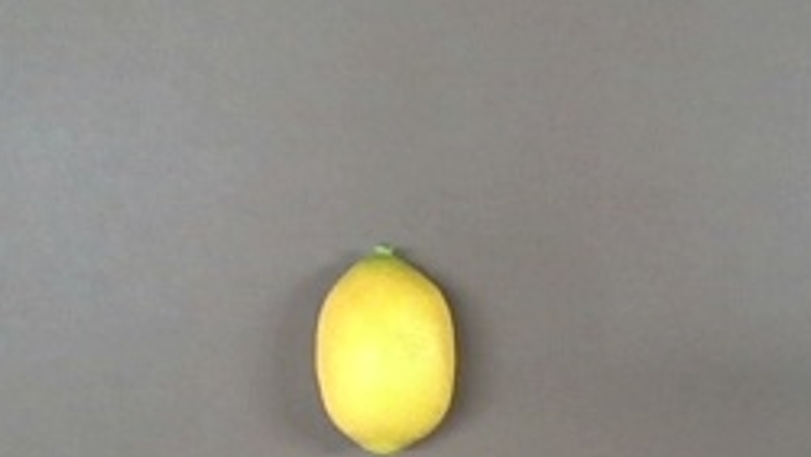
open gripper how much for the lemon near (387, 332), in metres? about 0.060 m
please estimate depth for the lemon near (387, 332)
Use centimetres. about 54.7 cm
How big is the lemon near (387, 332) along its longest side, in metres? about 0.093 m
